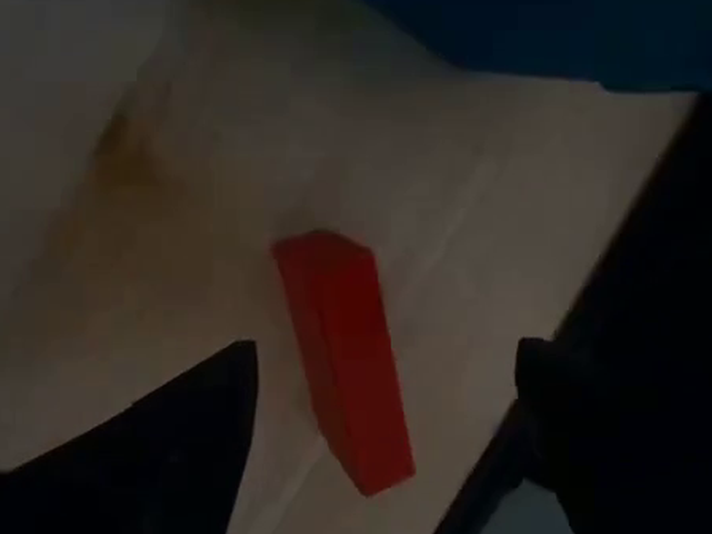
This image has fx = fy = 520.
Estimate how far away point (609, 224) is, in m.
0.17
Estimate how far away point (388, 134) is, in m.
0.14
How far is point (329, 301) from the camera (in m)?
0.11
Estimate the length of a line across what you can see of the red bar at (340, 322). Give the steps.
Actual size ~ 6.8 cm
Endpoints: (317, 231), (384, 490)
Size in the image = sqrt((384 - 317)**2 + (490 - 231)**2) = 268 px
